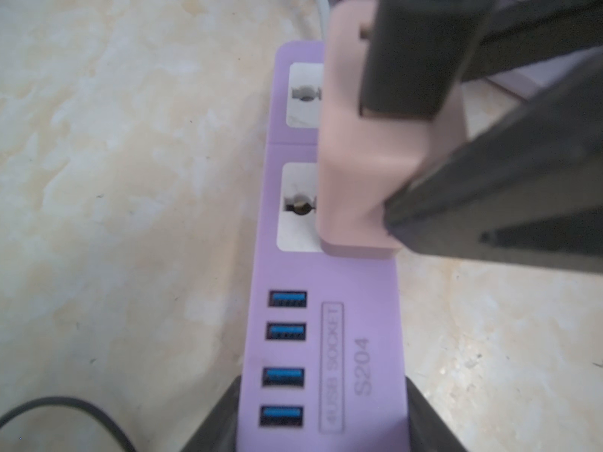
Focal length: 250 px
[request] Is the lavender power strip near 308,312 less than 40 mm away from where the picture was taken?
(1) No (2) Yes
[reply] (1) No
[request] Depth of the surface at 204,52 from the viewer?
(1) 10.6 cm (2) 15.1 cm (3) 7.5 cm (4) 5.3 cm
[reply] (2) 15.1 cm
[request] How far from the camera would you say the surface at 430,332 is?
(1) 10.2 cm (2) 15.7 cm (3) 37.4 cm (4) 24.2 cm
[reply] (1) 10.2 cm
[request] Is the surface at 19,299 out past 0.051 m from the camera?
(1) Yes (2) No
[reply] (1) Yes
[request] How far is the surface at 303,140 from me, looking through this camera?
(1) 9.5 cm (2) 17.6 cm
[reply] (1) 9.5 cm
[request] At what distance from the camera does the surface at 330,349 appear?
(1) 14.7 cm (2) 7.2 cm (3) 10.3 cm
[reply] (2) 7.2 cm
